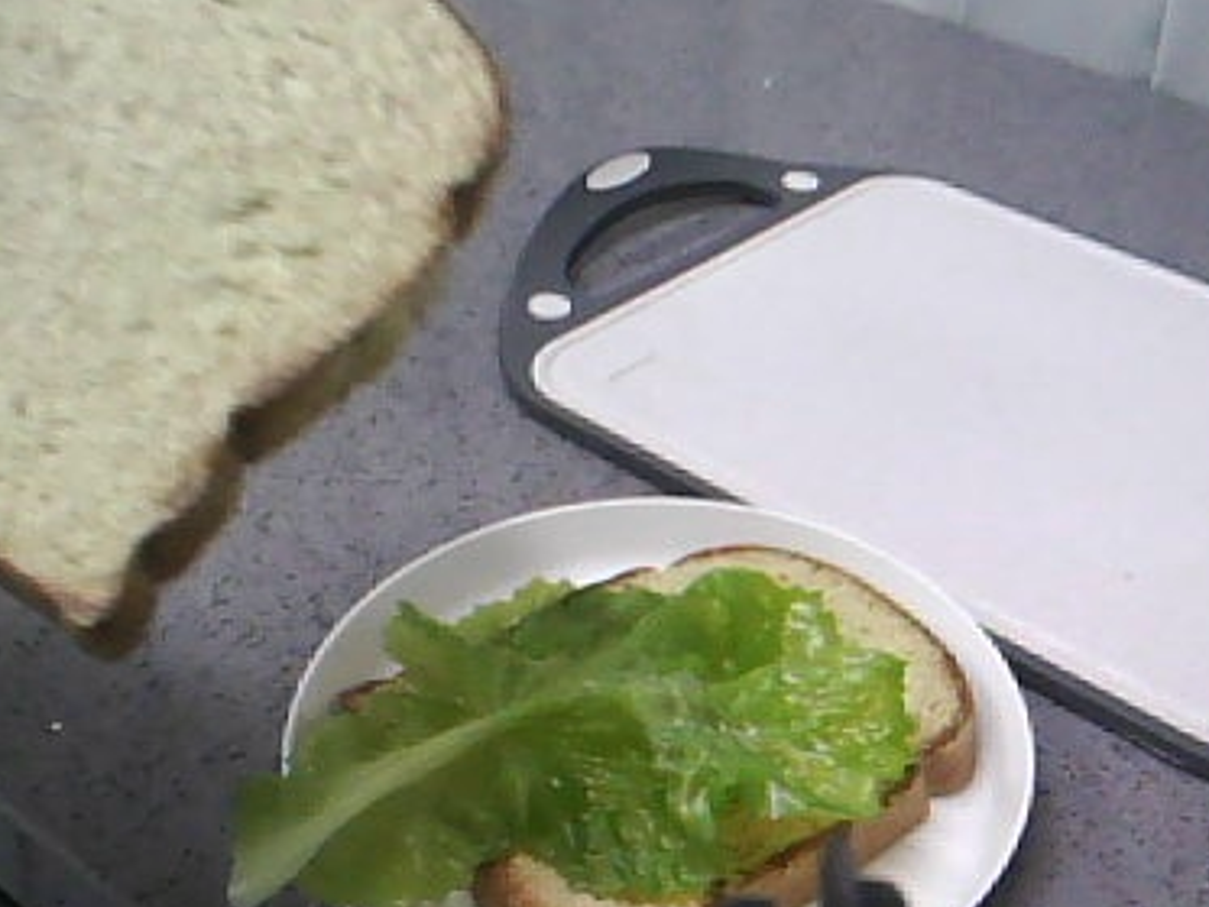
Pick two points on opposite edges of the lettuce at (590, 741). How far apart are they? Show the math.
Physical size: about 14.2 cm
Edge pixels: (292, 766), (908, 715)
Size in pixels = sqrt((908 - 292)^2 + (766 - 715)^2) = 618 px
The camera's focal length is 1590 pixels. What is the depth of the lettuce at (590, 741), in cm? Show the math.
Distance = focal length * physical size / size in pixels = 1590 * 14.2 / 618 = 36.5 cm
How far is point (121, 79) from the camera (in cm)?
28.6
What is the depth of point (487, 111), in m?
0.30
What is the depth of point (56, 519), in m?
0.26
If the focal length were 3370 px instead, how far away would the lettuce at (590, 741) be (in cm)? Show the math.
Distance = focal length * physical size / size in pixels = 3370 * 14.2 / 618 = 77.4 cm
